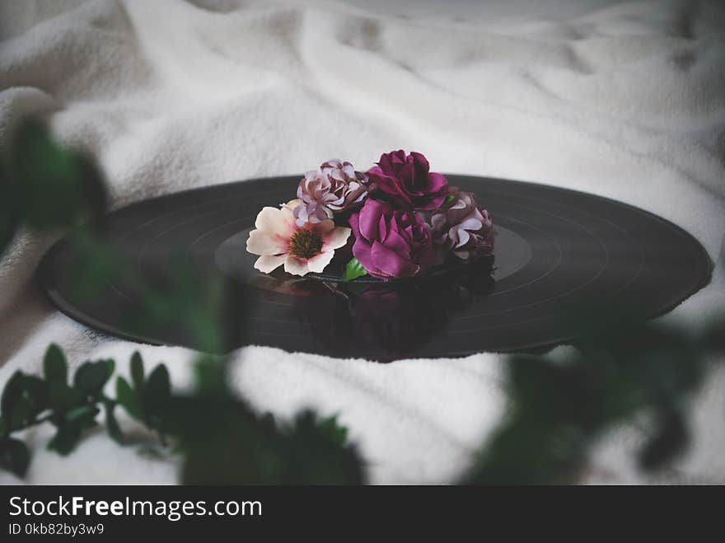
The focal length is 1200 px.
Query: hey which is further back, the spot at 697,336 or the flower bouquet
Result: the flower bouquet
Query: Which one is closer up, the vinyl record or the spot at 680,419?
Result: the spot at 680,419
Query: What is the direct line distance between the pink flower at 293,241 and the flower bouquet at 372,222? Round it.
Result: 4 cm
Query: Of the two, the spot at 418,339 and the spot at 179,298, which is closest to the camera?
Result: the spot at 179,298
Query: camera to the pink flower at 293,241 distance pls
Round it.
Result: 54 cm
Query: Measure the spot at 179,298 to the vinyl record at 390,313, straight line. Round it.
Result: 25 cm
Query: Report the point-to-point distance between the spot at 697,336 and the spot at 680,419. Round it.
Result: 2 cm
